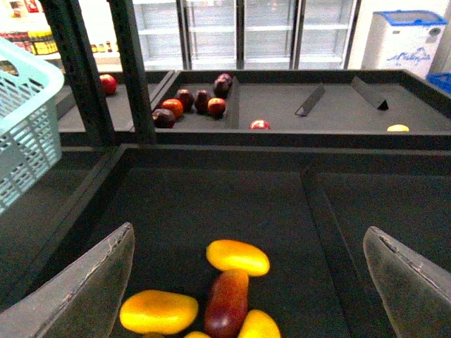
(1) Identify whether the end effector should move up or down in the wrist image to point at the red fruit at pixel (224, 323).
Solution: down
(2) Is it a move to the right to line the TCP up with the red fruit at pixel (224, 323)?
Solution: no
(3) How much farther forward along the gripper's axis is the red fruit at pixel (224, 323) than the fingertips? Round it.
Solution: approximately 7 in
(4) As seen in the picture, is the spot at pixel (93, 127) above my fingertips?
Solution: yes
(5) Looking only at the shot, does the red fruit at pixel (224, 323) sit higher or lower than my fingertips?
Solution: lower
